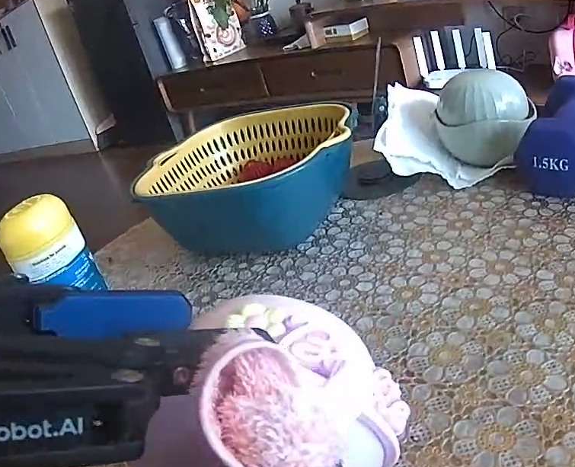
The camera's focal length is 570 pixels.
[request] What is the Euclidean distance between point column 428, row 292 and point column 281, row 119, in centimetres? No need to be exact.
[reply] Approximately 26 cm.
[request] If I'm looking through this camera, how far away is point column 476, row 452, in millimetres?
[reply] Approximately 246 mm.
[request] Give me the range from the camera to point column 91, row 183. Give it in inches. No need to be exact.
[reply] Approximately 102 in.
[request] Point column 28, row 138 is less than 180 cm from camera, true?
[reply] No.
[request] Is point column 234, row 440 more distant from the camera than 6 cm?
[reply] Yes.
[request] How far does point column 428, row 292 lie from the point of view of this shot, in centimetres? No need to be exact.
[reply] Approximately 37 cm.
